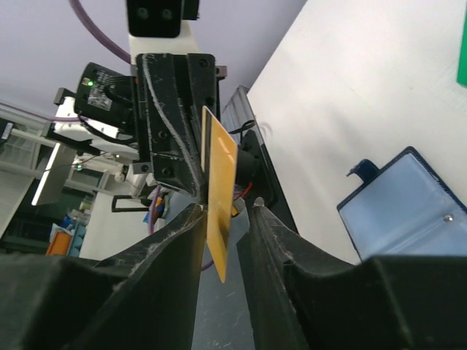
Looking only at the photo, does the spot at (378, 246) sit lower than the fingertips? Yes.
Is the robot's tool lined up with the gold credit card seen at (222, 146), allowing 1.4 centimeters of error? No.
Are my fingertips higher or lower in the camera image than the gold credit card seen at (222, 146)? Lower.
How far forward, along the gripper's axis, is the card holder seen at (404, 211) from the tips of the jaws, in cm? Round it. Approximately 6 centimeters.
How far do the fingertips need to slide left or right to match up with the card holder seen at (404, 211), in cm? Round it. 16 centimeters right.
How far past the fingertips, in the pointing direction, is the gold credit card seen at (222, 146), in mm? Approximately 12 millimeters.
